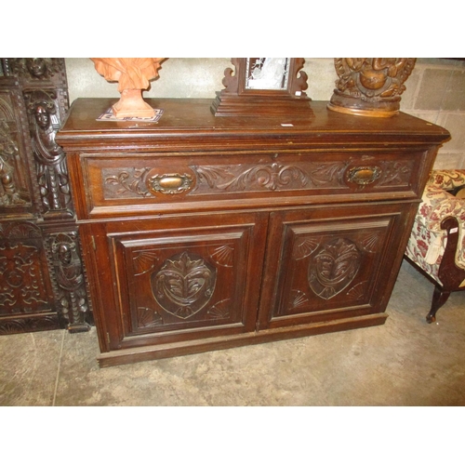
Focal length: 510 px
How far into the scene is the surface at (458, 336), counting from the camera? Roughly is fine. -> 2.5 metres, roughly.
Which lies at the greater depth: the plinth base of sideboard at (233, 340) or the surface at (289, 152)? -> The plinth base of sideboard at (233, 340) is deeper.
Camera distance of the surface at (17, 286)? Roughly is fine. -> Somewhere near 2.3 metres.
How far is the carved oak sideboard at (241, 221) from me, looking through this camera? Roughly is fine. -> The depth is 2.0 metres.
